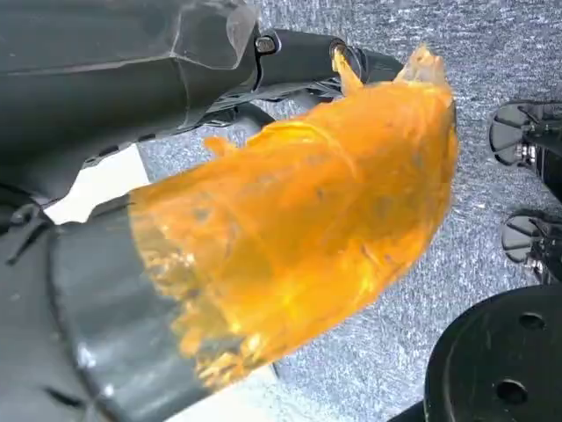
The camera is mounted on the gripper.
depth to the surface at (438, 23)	576 mm
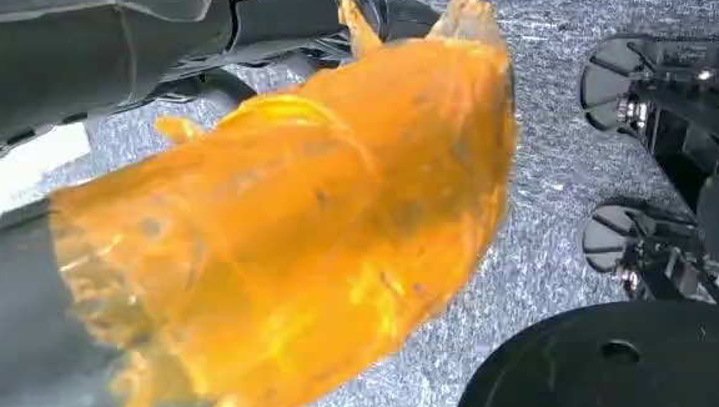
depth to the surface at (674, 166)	494 mm
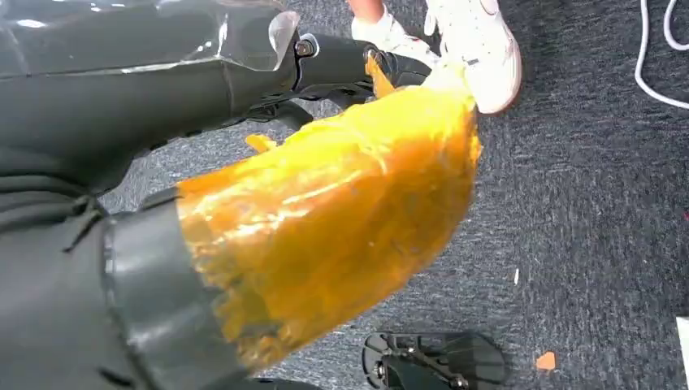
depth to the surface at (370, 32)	696 mm
